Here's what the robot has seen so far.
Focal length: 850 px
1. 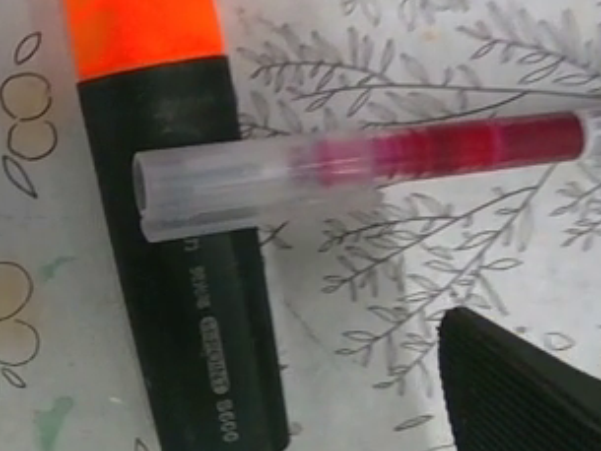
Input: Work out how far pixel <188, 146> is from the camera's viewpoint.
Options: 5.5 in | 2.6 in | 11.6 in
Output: 5.5 in
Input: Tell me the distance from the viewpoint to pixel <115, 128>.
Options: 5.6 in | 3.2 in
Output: 5.6 in
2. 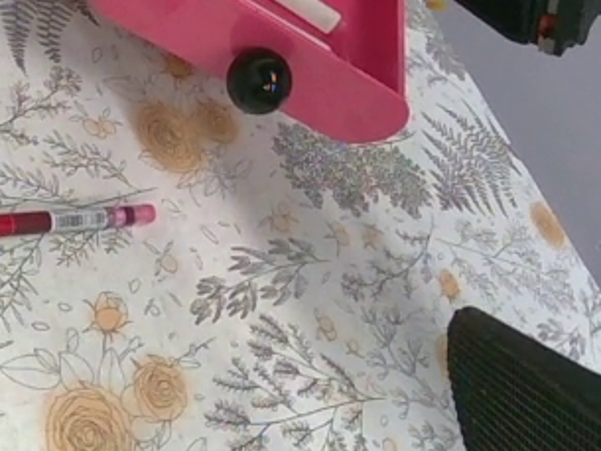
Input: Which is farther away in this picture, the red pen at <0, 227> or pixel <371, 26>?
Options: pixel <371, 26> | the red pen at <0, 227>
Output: pixel <371, 26>
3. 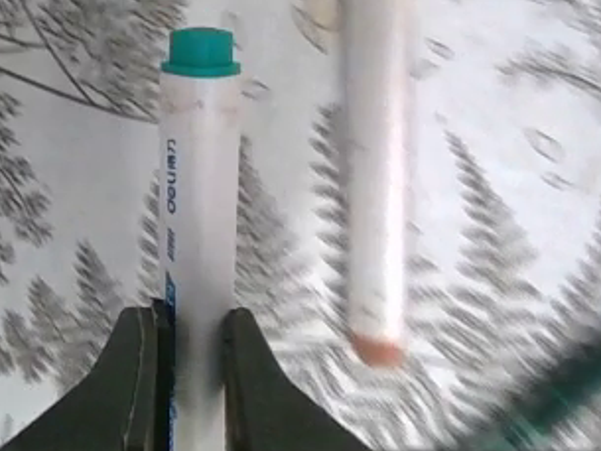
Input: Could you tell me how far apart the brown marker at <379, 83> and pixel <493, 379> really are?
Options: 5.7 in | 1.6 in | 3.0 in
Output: 3.0 in
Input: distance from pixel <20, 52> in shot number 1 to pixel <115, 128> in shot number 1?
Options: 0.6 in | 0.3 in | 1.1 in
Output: 1.1 in
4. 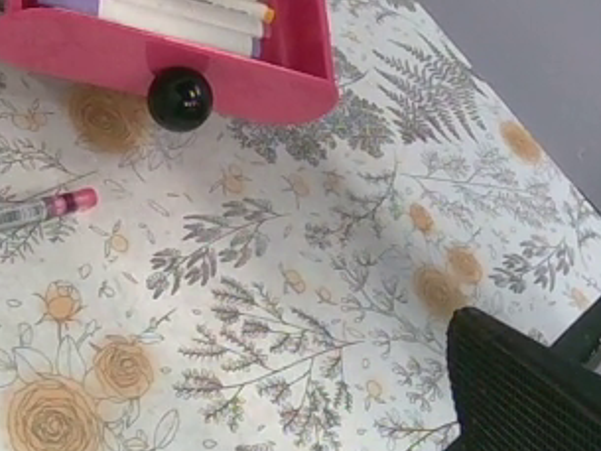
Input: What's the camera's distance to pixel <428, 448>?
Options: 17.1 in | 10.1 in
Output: 17.1 in
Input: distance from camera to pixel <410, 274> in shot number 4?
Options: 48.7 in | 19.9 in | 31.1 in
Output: 19.9 in
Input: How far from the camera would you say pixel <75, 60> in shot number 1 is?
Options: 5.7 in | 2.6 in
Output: 5.7 in
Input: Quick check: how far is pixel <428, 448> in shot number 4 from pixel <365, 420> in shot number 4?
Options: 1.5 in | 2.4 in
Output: 1.5 in
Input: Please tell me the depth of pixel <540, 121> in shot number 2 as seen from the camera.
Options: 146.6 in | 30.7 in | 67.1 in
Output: 30.7 in
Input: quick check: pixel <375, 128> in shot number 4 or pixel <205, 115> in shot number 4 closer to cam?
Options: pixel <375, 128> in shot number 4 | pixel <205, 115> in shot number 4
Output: pixel <205, 115> in shot number 4
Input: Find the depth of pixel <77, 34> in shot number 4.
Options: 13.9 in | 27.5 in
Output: 13.9 in
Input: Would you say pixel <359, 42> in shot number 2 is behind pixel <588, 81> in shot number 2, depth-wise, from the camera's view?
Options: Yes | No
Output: No
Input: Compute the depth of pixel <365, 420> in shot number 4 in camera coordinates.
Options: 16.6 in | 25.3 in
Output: 16.6 in
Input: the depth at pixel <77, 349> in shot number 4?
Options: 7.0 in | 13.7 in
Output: 13.7 in
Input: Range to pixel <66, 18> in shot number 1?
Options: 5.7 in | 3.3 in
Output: 5.7 in
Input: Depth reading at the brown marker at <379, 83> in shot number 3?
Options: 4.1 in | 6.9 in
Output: 6.9 in
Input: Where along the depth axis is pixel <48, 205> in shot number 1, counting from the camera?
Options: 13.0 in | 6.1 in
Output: 6.1 in
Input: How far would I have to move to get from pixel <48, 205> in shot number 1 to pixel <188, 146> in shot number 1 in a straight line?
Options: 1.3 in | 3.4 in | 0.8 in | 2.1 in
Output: 1.3 in
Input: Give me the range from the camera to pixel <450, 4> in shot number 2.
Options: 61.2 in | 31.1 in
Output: 31.1 in
